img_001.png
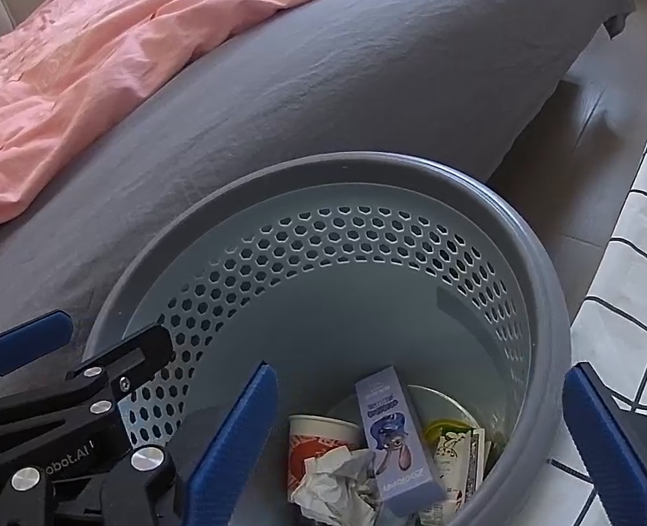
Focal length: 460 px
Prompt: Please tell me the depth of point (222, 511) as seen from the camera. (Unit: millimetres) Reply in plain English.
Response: The depth is 83 mm.

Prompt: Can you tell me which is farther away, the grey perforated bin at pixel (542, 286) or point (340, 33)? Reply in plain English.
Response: Point (340, 33), it's more distant.

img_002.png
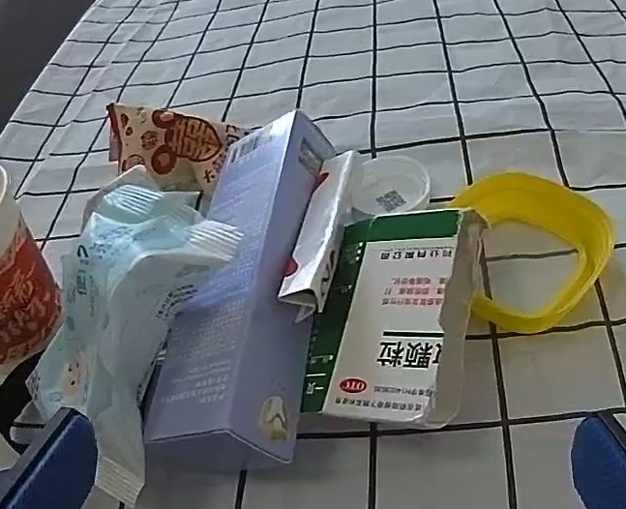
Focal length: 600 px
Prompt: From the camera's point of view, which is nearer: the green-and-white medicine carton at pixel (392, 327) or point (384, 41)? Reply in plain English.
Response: The green-and-white medicine carton at pixel (392, 327).

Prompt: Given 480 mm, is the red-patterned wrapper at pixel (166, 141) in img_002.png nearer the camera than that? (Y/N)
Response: Y.

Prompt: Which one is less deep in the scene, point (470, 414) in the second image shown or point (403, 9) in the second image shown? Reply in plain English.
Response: Point (470, 414) in the second image shown is closer.

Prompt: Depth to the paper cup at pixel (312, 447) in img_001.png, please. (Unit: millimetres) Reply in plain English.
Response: I'd say 380 mm.

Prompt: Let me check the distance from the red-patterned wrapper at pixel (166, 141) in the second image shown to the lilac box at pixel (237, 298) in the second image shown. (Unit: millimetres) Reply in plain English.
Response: Around 129 mm.

